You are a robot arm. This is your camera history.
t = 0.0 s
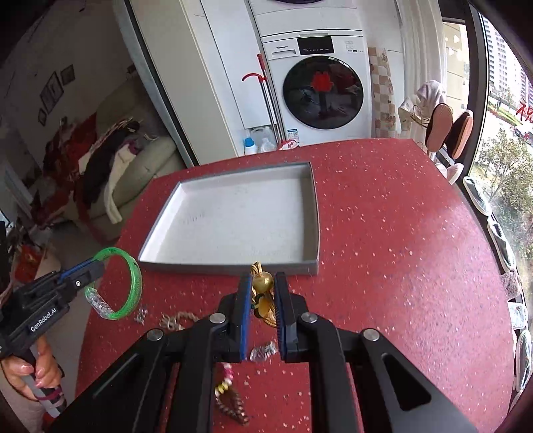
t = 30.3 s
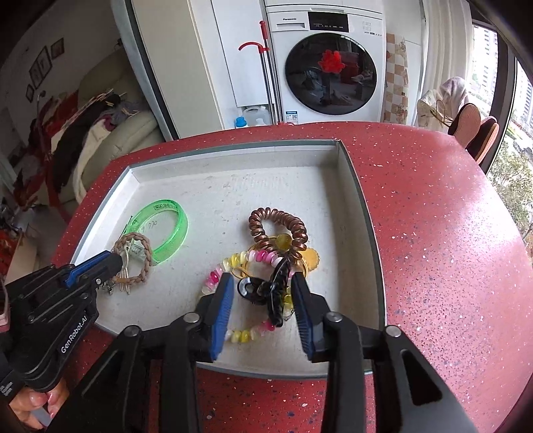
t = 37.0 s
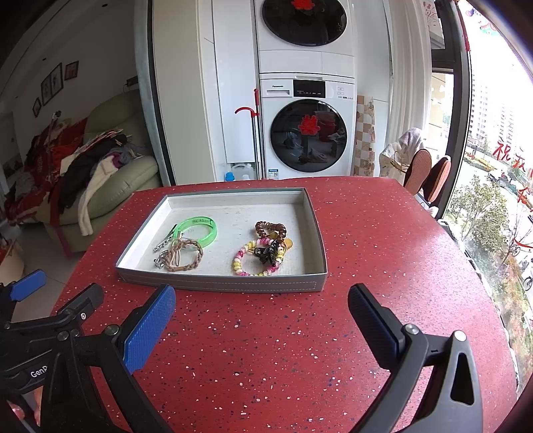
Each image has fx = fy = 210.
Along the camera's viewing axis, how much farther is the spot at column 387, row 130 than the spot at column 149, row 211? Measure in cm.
78.0 cm.

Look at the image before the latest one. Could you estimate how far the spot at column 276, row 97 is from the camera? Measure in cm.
88.9 cm.

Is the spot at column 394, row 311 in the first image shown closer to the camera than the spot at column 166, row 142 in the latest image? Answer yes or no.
Yes.

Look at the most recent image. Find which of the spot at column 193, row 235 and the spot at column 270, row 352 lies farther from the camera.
The spot at column 193, row 235.

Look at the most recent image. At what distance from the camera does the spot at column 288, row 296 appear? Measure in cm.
24.0 cm.

